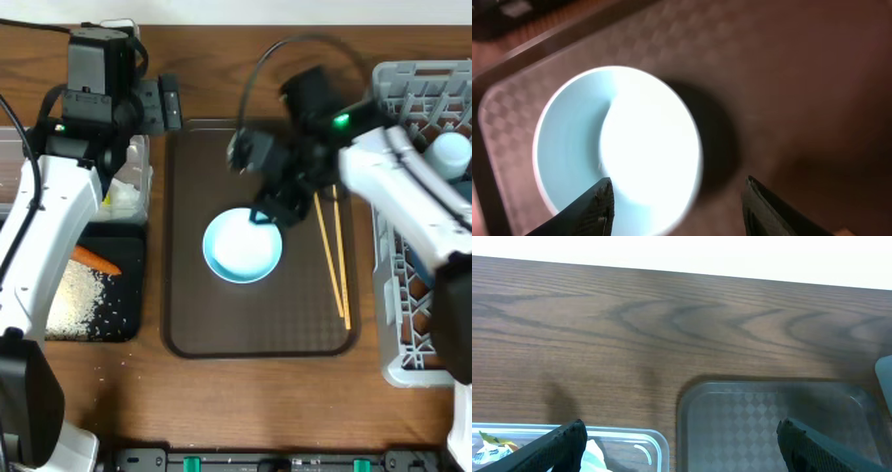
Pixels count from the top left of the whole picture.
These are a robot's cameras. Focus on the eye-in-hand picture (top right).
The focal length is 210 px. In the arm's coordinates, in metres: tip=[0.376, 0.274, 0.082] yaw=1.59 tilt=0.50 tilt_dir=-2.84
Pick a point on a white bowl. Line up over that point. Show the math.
White bowl: at (607, 147)
Where the gripper would land: (696, 162)
Offset right in the image ≈ -0.076 m
Offset up in the image ≈ 0.011 m
Image right, in the arm's axes = (cos(yaw), sin(yaw)) = (cos(1.59), sin(1.59)) = (-0.019, 1.000)
Image up, in the arm's axes = (-sin(yaw), cos(yaw)) = (-1.000, -0.019)
Move = offset right × image right + offset up × image up = -0.076 × (-0.019, 1.000) + 0.011 × (-1.000, -0.019) = (-0.010, -0.076) m
New position = tip + move = (0.376, 0.274) + (-0.010, -0.076) = (0.366, 0.198) m
Distance to move = √((-0.010)² + (-0.076)²) = 0.077 m
Already lined up (within 0.02 m)? 0.077 ≥ 0.02, so no
